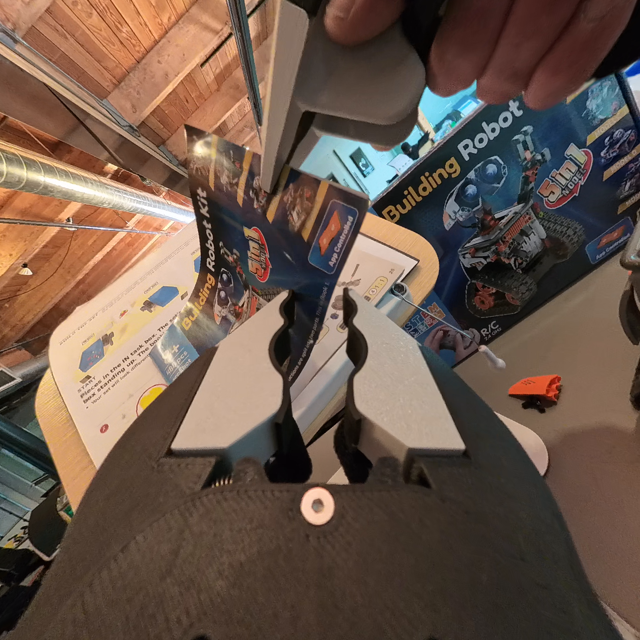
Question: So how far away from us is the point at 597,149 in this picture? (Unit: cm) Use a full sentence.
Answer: From the viewpoint of this photo, the point at 597,149 is 27.5 centimeters away.

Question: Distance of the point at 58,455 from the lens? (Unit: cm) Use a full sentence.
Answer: The point at 58,455 is at a depth of 20.6 centimeters.

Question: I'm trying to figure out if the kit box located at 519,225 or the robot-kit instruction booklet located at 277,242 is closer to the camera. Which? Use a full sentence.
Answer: Between the kit box located at 519,225 and the robot-kit instruction booklet located at 277,242, the lens is nearest to the robot-kit instruction booklet.

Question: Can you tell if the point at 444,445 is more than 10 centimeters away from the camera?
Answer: No

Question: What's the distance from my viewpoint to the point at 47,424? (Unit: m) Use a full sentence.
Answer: The point at 47,424 lies at roughly 0.221 meters from the camera.

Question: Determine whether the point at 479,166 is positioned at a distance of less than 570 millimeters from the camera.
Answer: Yes

